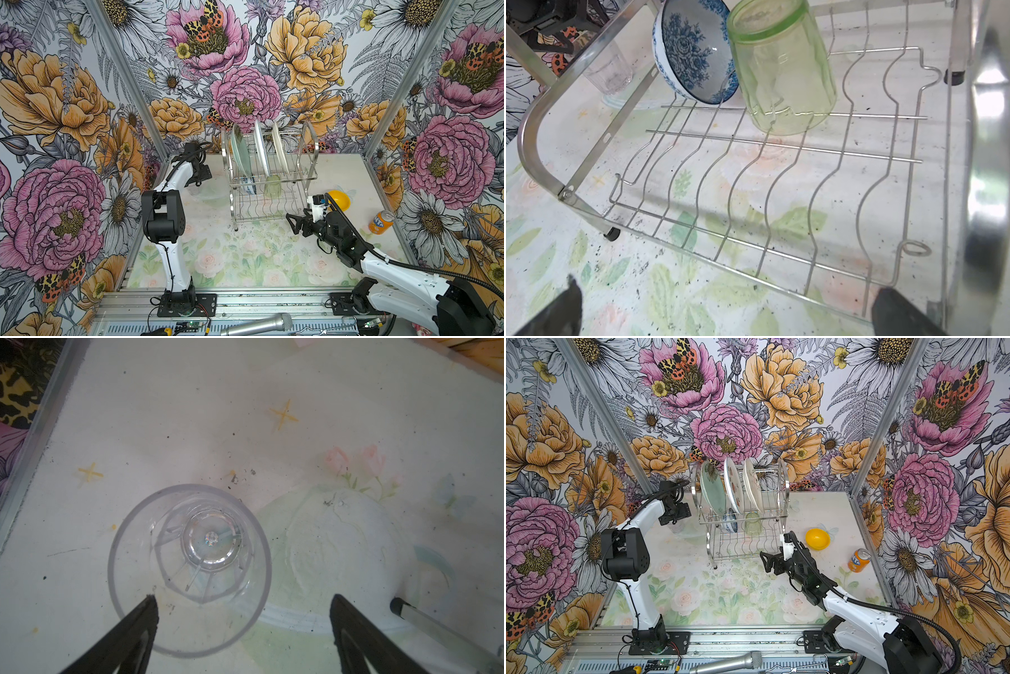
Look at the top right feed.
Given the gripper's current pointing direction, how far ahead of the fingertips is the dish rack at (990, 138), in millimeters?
Ignoring sideways offset, the dish rack at (990, 138) is ahead of the fingertips along the approach axis by 28 mm.
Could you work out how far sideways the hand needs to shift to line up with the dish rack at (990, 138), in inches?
The left-right offset of the dish rack at (990, 138) with respect to the end effector is 3.5 in to the right.
